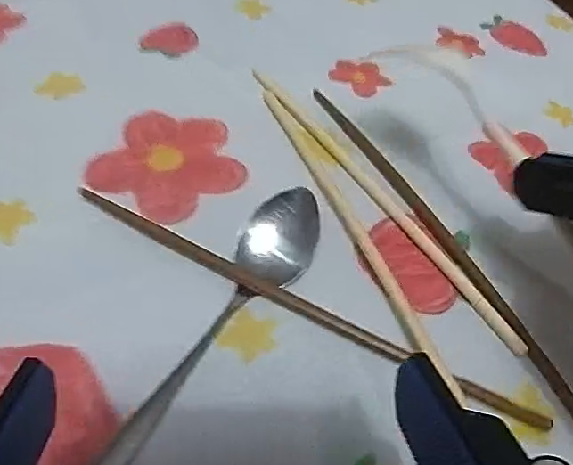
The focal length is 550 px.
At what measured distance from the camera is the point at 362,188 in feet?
0.80

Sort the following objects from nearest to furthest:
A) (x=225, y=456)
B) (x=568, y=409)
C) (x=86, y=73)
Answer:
1. (x=225, y=456)
2. (x=568, y=409)
3. (x=86, y=73)

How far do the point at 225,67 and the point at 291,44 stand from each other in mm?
48

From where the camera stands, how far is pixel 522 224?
243mm

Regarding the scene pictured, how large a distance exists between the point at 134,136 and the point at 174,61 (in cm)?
6.5

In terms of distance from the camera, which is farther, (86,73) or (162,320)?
(86,73)

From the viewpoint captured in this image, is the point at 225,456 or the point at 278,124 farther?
the point at 278,124

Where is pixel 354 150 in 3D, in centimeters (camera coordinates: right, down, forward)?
(3.3, -3.9, 25.9)

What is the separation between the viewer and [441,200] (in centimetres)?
24.5

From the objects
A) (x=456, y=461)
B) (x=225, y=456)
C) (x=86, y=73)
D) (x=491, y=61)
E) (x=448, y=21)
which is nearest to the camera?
(x=456, y=461)

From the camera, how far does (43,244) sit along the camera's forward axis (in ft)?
0.67

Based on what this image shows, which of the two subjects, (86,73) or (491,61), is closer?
(86,73)

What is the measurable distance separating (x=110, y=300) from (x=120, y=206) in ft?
0.14

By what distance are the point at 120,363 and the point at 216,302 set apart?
4.2 centimetres

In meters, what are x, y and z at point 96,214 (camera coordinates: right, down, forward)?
(-0.078, -0.007, 0.216)

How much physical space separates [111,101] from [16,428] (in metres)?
0.20

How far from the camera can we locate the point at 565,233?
243 millimetres

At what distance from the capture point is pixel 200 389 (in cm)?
17.7

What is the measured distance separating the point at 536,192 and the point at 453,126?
11.1 cm

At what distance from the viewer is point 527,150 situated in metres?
0.28

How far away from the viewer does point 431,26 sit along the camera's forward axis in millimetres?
349

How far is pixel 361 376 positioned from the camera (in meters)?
0.19

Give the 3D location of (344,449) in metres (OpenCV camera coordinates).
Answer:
(0.020, 0.071, 0.170)
